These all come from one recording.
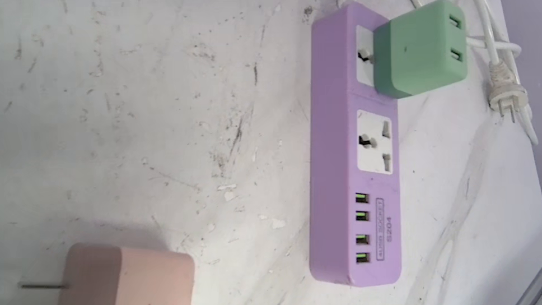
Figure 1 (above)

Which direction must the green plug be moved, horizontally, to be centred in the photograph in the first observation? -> Left
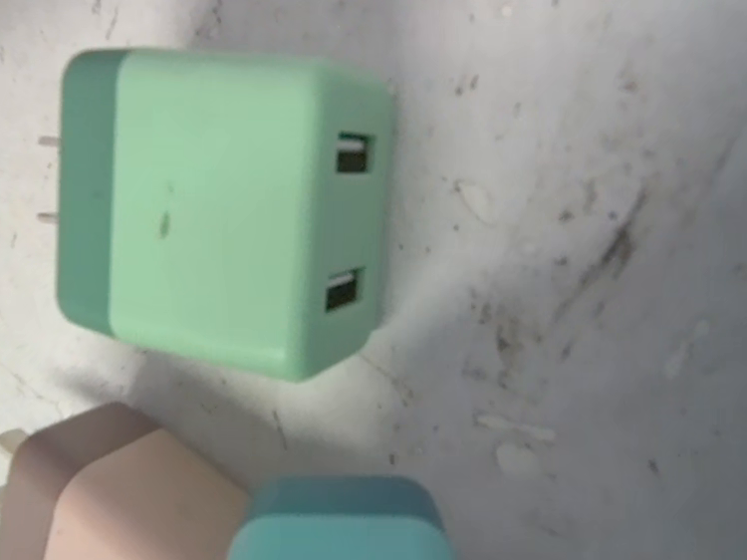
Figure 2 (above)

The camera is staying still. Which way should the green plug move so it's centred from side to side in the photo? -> Right
